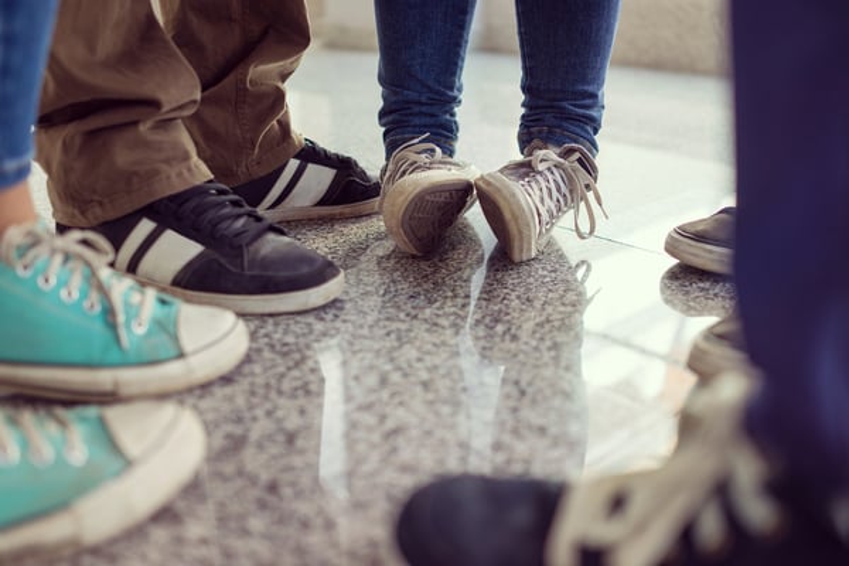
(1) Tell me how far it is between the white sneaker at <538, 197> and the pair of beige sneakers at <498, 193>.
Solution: 2.0 inches
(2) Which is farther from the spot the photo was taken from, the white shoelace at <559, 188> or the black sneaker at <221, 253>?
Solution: the white shoelace
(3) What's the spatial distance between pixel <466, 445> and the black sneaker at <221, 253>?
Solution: 12.9 inches
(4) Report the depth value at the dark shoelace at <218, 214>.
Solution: 47.2 inches
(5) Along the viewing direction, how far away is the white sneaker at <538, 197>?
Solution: 52.6 inches
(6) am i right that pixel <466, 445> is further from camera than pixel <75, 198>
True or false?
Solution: false
